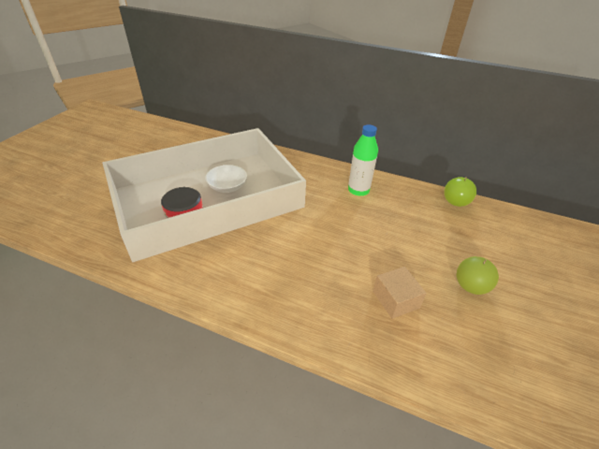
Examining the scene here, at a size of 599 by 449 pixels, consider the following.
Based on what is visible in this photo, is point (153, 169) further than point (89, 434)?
No

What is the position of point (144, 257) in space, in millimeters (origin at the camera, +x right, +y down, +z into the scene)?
(-302, 65, 709)

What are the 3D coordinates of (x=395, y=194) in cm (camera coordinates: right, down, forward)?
(23.5, -7.4, 89.0)

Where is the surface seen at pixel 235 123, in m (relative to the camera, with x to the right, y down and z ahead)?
(-0.239, -0.375, 1.356)

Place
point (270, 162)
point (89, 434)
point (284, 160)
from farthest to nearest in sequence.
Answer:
point (89, 434), point (270, 162), point (284, 160)

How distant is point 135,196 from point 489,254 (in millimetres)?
788

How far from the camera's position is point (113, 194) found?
73.5 cm

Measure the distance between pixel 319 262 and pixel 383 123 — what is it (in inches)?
24.02

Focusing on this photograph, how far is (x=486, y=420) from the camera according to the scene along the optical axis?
511mm

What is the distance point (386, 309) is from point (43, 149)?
98.0 cm

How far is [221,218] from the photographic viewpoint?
74.2 cm

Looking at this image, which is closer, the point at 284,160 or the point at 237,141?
the point at 284,160

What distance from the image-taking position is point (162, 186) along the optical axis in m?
0.876

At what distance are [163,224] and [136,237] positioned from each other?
0.174 ft

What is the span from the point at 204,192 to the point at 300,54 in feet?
1.788

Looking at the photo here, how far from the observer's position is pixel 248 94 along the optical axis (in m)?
1.256

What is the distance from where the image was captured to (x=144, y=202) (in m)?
0.831

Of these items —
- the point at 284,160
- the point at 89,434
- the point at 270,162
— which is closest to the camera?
the point at 284,160

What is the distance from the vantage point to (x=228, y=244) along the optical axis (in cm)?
74.6

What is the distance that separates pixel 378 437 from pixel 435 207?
700 mm

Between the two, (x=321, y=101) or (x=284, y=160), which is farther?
(x=321, y=101)

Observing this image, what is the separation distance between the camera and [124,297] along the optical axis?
1.390 meters

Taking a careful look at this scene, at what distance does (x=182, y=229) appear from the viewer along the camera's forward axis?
71.2cm
